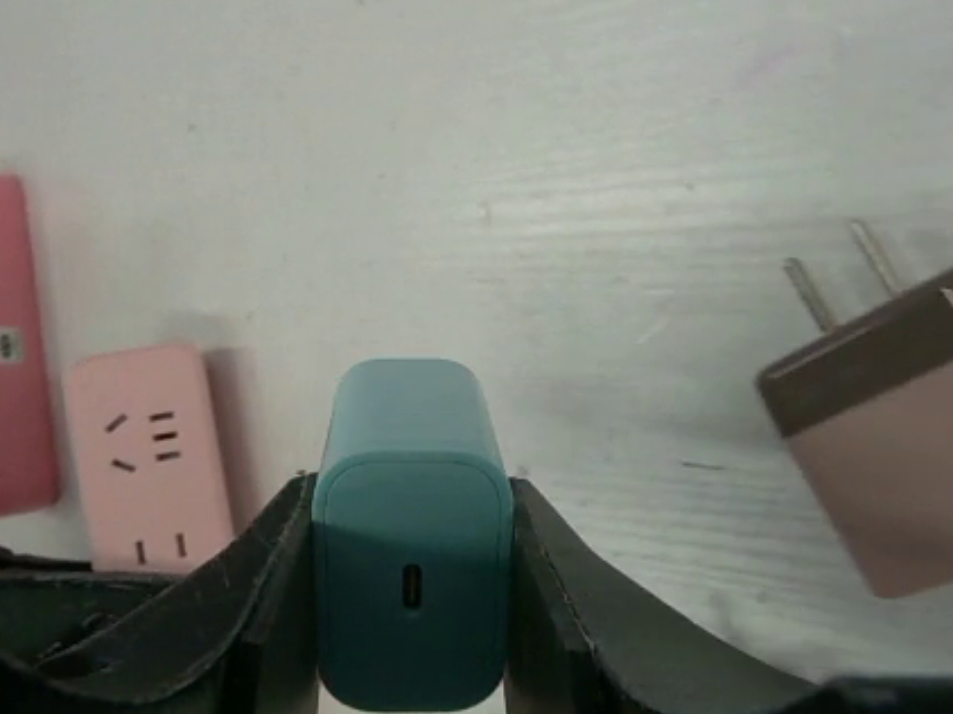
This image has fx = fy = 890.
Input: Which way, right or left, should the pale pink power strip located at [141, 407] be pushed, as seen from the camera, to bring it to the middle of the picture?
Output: right
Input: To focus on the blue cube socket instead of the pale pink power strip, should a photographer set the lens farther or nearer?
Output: nearer
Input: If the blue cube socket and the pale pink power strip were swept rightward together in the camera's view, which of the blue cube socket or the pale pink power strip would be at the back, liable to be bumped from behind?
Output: the pale pink power strip
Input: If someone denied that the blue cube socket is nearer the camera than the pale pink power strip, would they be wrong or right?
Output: wrong
